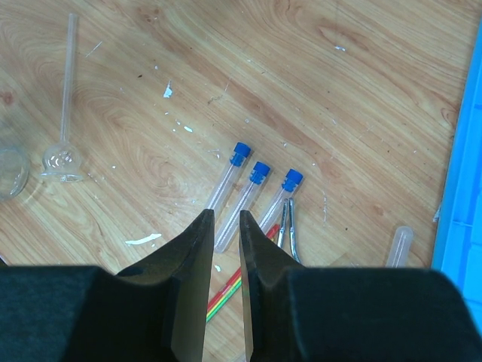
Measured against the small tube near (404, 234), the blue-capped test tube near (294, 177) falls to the left in the image.
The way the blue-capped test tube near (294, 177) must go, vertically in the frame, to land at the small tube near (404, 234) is down.
